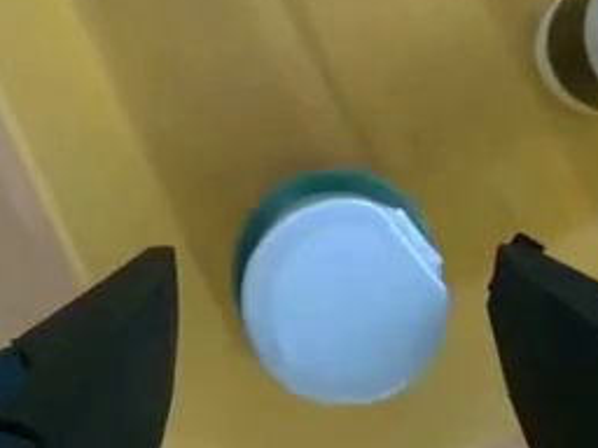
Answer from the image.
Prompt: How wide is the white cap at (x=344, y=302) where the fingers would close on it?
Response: That'd be about 27 millimeters.

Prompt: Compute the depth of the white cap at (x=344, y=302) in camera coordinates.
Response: I'd say 97 millimeters.

